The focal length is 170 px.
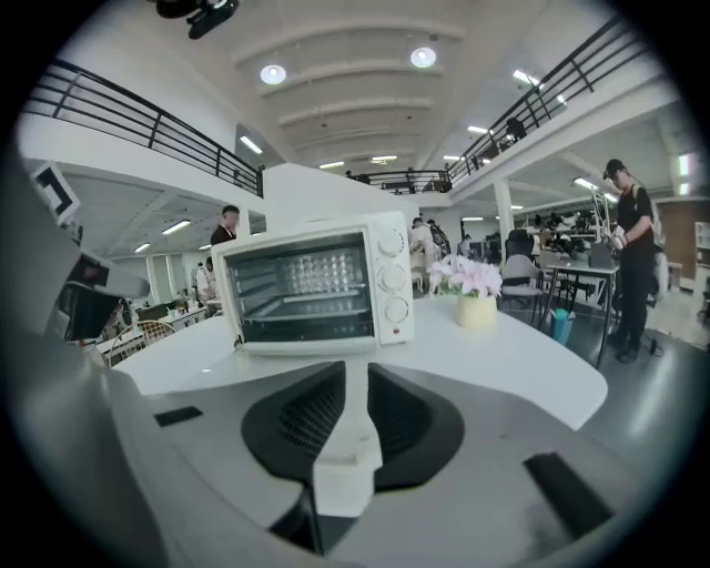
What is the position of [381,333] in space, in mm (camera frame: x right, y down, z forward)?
(53, 111, 323)

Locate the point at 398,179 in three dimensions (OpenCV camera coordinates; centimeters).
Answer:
(162.6, -366.9, 553.2)

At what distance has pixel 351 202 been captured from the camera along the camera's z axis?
12.931 ft

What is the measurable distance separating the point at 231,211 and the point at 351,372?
7.265 ft

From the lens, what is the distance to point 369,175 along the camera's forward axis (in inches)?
212.71

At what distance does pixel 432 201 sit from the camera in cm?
519.6

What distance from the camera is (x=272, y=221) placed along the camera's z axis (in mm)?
4128

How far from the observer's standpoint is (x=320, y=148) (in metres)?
6.08

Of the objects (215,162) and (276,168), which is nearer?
(215,162)

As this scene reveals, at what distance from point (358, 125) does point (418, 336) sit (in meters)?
7.56

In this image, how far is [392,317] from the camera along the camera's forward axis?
0.31 meters

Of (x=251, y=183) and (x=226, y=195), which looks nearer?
(x=226, y=195)

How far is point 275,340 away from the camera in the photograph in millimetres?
382

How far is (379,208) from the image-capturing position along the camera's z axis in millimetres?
3995

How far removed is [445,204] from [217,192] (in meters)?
6.56

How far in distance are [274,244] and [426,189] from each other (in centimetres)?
682.5

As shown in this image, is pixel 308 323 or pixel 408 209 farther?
pixel 408 209
